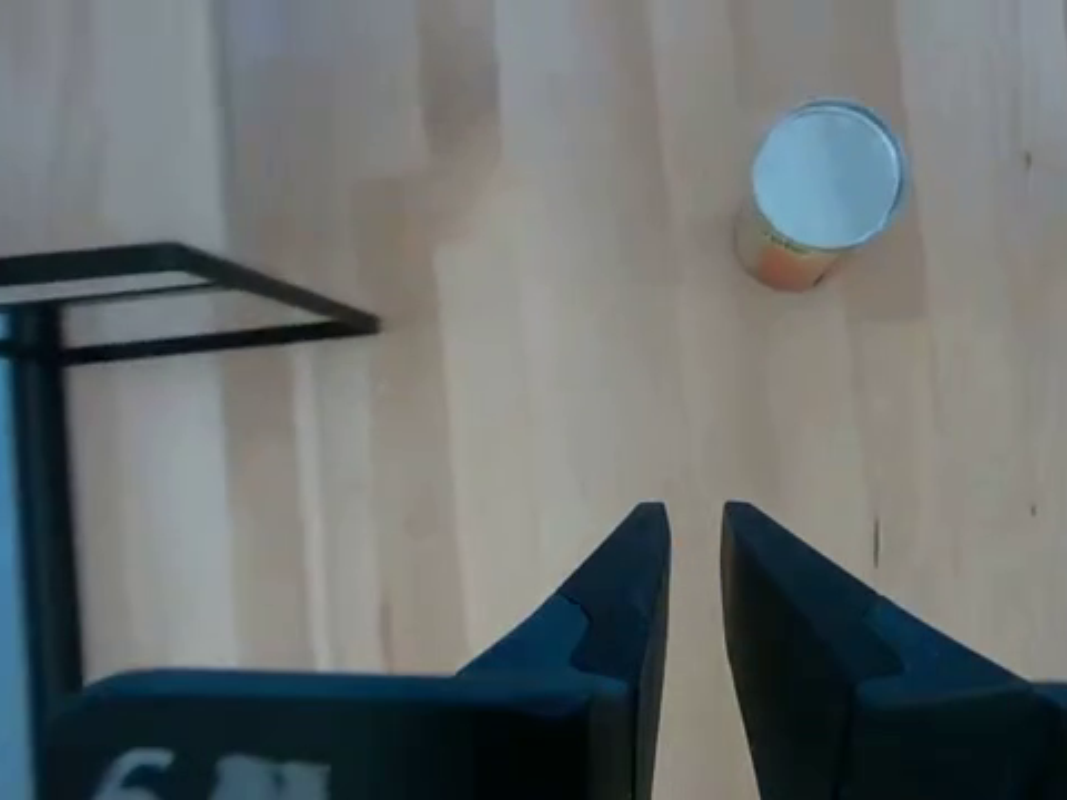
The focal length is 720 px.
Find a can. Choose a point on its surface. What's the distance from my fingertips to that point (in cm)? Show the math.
Where the fingertips would meet: at (688, 533), depth ≈ 11.0 cm
Can: at (830, 163), depth ≈ 32.2 cm
Ahead = object depth - fingertip depth = 32.2 - 11.0 = 21.2 cm
Right of the fingertips ≈ 8.3 cm
Down from the fingertips ≈ -12.9 cm
Total distance = √(ahead² + right² + down²) = √(21.2² + 8.3² + (-12.9)²) = 26.2 cm
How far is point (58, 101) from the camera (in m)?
0.29
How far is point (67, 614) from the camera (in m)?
0.43
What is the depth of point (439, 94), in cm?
43.3
